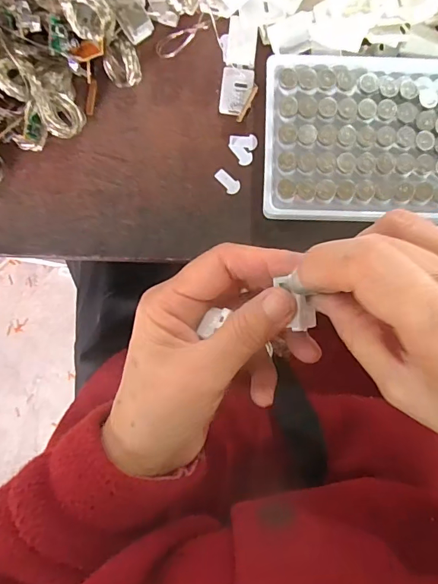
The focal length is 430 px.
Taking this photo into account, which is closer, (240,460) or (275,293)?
(275,293)

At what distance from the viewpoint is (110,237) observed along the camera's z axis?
0.275 meters

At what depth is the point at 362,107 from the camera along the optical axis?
0.828 ft

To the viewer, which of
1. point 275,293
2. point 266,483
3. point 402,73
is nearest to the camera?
point 275,293

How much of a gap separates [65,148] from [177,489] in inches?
8.40

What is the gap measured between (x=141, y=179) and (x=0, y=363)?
2.964 feet

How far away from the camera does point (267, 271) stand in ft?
0.667

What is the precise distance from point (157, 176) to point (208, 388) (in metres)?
0.148

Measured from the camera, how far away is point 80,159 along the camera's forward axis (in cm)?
28.1

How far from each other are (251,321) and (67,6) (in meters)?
0.201

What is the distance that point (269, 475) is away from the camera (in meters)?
0.311

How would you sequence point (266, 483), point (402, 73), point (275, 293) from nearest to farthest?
point (275, 293) → point (402, 73) → point (266, 483)

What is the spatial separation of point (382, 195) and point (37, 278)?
0.937 metres

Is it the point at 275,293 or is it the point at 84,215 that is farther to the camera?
the point at 84,215

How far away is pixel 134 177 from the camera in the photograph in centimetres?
28.1

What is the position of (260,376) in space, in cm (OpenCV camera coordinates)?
(2.1, 4.3, 21.4)

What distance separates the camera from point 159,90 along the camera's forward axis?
0.282 meters

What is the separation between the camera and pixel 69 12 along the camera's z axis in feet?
0.813

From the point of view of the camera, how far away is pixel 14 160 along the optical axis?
285mm

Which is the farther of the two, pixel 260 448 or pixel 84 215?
pixel 260 448

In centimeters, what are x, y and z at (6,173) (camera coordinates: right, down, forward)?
(-13.2, -7.4, 28.5)

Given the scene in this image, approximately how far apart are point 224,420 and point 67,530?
15.5 centimetres

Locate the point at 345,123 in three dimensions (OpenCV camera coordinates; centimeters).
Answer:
(7.7, -10.2, 25.7)
